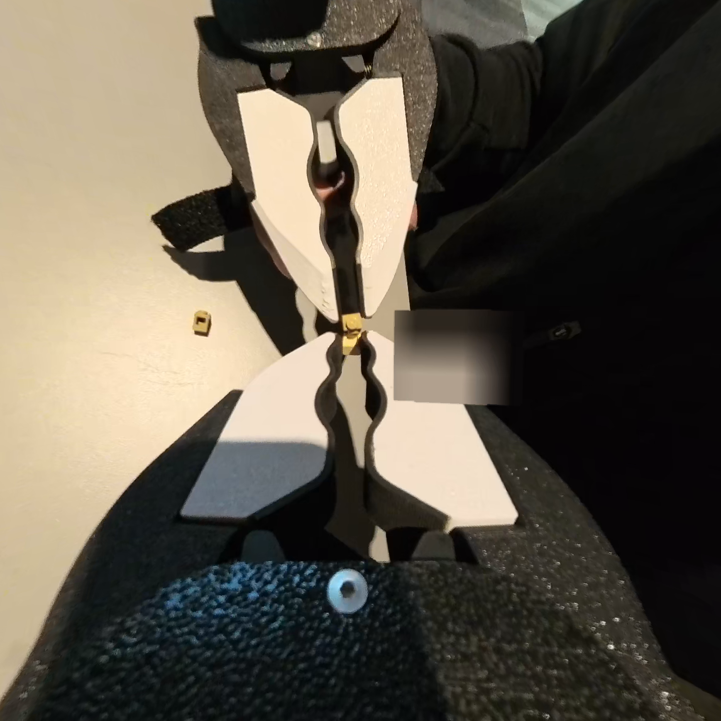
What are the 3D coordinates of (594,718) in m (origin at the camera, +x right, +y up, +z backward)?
(0.027, -0.041, -0.039)

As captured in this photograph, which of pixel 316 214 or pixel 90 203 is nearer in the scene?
pixel 316 214

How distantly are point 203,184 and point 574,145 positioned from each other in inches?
9.48

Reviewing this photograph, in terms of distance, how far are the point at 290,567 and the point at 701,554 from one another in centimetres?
20.4

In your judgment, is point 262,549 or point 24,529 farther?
point 24,529

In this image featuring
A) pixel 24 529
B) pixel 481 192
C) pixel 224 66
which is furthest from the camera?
pixel 481 192

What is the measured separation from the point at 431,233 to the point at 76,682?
334 millimetres

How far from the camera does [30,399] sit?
0.160 m

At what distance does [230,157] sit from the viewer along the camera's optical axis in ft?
0.416

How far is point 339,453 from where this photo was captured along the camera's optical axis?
0.714 feet

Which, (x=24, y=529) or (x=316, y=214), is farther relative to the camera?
(x=24, y=529)

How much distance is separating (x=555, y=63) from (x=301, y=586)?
40.4 centimetres

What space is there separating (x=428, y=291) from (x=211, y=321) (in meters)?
0.182

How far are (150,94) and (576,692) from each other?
32.0 centimetres

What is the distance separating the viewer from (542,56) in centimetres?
29.5

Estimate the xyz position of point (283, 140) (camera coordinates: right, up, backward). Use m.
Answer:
(-0.030, 0.085, -0.129)

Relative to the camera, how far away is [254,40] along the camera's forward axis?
0.124 m

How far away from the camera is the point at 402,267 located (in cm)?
26.9

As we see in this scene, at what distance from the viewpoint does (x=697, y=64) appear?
0.567 ft

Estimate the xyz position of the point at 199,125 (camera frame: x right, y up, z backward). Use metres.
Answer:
(-0.109, 0.159, -0.225)

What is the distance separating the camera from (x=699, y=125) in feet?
0.546

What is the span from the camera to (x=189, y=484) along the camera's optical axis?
0.222ft

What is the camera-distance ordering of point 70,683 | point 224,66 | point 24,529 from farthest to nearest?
point 24,529
point 224,66
point 70,683
